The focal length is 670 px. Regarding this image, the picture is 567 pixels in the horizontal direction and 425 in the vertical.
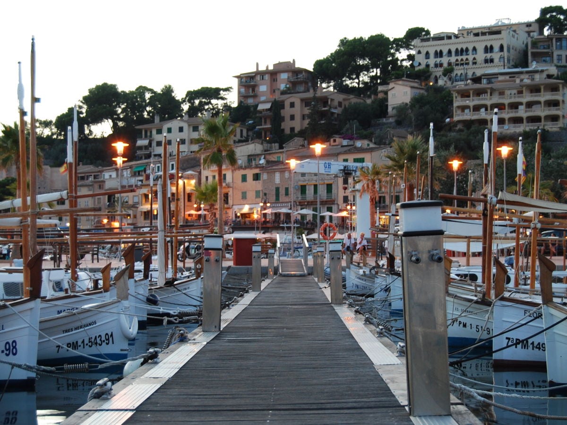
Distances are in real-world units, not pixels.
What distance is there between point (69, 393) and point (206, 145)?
33.9 metres

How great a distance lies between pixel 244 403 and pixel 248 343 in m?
4.34

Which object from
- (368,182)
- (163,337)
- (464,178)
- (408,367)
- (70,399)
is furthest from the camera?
(464,178)

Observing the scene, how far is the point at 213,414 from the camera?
6.97 m

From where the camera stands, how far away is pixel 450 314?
19.4 m

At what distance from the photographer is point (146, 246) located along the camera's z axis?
156ft

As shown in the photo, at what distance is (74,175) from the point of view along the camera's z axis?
926 inches

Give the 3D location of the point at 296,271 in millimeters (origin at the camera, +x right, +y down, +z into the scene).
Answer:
(664, 3122, 35531)

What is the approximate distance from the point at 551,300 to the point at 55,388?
10617mm

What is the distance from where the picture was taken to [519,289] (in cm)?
1680

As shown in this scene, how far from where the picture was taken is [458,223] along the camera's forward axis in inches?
1008

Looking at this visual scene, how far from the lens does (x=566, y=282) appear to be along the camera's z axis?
73.2 feet

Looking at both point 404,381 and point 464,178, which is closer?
point 404,381

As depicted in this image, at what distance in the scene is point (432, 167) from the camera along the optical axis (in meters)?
22.0

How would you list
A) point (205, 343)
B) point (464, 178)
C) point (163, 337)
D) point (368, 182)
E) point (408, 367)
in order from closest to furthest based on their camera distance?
point (408, 367)
point (205, 343)
point (163, 337)
point (368, 182)
point (464, 178)

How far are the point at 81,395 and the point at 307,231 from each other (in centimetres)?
6431

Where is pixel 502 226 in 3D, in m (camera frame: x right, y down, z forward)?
(9.22, 0.61, 28.12)

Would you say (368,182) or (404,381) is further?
(368,182)

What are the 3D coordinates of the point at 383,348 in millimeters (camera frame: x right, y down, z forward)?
(1596, 2177, 10695)

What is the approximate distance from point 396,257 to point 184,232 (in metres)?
18.2

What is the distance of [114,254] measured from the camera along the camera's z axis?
59.8m

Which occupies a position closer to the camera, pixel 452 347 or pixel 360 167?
pixel 452 347

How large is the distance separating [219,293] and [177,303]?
1357 centimetres
